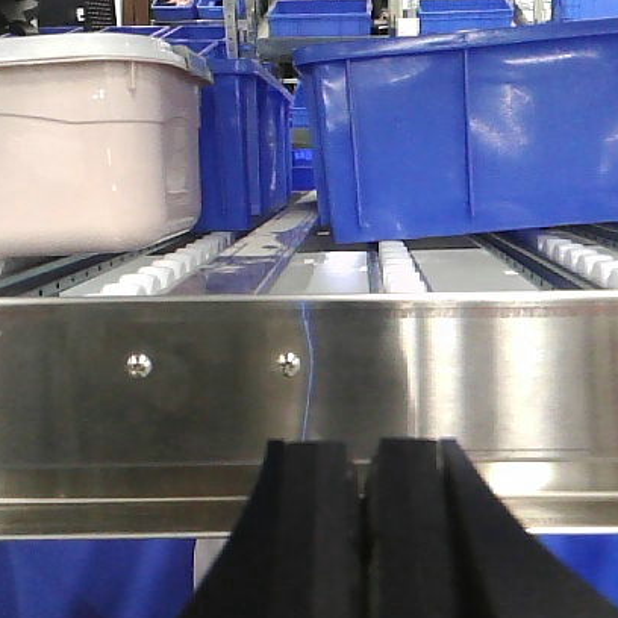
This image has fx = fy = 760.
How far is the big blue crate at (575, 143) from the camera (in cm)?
62.4
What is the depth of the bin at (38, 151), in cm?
51.0
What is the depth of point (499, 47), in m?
0.612
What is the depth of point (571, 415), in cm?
29.1
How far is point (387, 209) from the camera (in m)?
0.648
